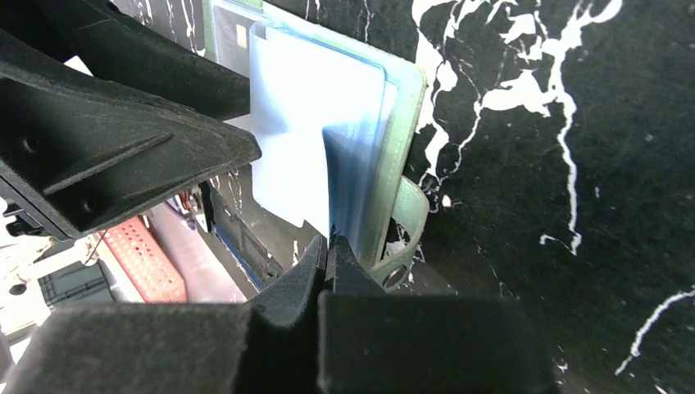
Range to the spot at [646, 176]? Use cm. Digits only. 8.2
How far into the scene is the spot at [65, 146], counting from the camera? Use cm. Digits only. 13.4
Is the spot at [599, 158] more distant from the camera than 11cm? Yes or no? no
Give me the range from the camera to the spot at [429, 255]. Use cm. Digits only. 14.6
